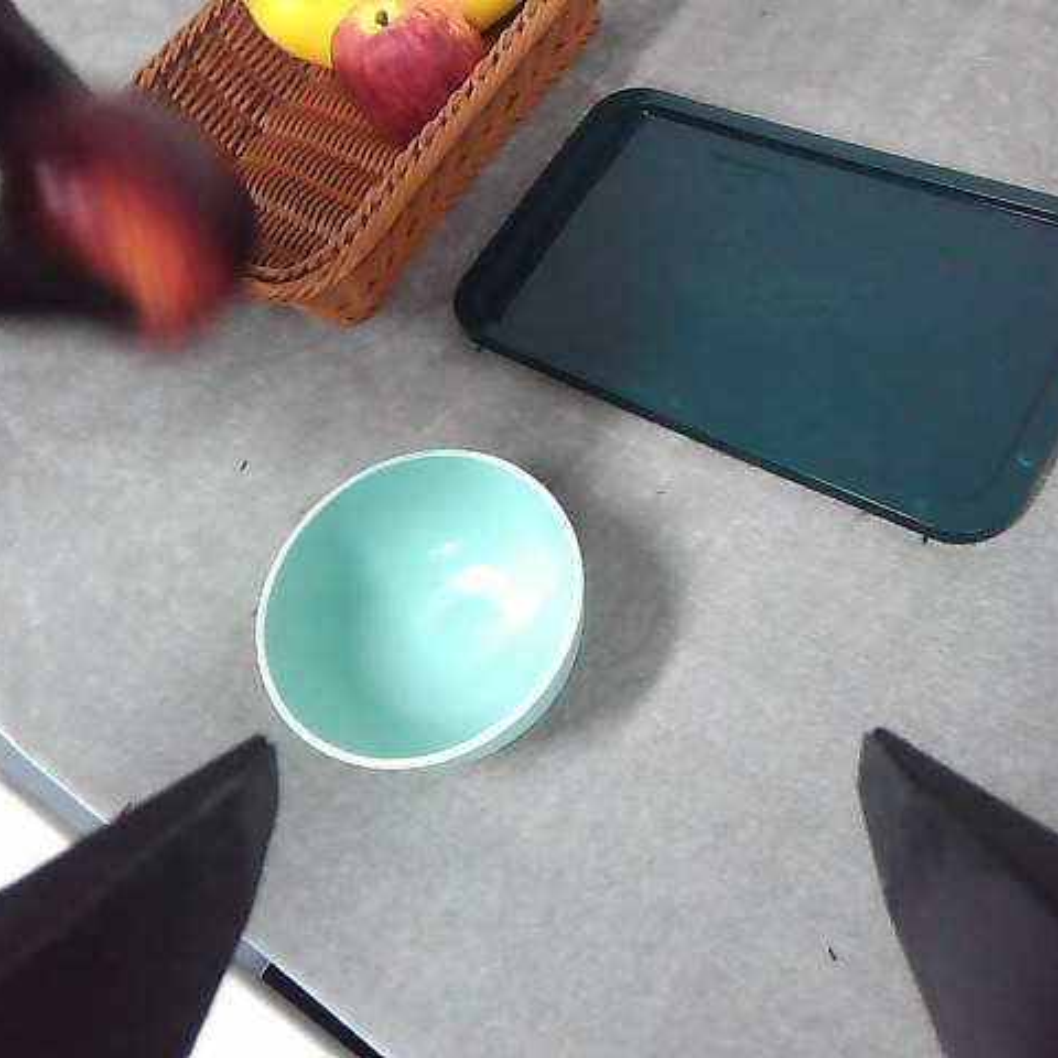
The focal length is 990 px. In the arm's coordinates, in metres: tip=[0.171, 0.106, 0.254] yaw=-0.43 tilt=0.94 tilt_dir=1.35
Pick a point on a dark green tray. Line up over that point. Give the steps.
Dark green tray: at (805, 298)
Spot straight below the gripper: (762, 983)
Error right in the image: about 0.045 m
Error up in the image: about 0.269 m
Image right, in the arm's axes = (cos(yaw), sin(yaw)) = (cos(-0.43), sin(-0.43)) = (0.909, -0.417)
Image up, in the arm's axes = (-sin(yaw), cos(yaw)) = (0.417, 0.909)
Move = error right * image right + error up * image up = 0.045 * (0.909, -0.417) + 0.269 * (0.417, 0.909) = (0.153, 0.226) m
New position = tip + move = (0.171, 0.106) + (0.153, 0.226) = (0.324, 0.332) m
Distance to move = sqrt(0.153^2 + 0.226^2) = 0.273 m
Lined up already (within 0.02 m)? 0.273 >= 0.02, so no
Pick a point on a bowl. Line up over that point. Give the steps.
Bowl: at (424, 607)
Spot straight below the gripper: (762, 983)
Error right in the image: about -0.123 m
Error up in the image: about 0.142 m
Image right, in the arm's axes = (cos(yaw), sin(yaw)) = (cos(-0.43), sin(-0.43)) = (0.909, -0.417)
Image up, in the arm's axes = (-sin(yaw), cos(yaw)) = (0.417, 0.909)
Move = error right * image right + error up * image up = -0.123 * (0.909, -0.417) + 0.142 * (0.417, 0.909) = (-0.053, 0.180) m
New position = tip + move = (0.171, 0.106) + (-0.053, 0.180) = (0.118, 0.286) m
Distance to move = sqrt((-0.053)^2 + 0.180^2) = 0.188 m
Lined up already (within 0.02 m)? 0.188 >= 0.02, so no
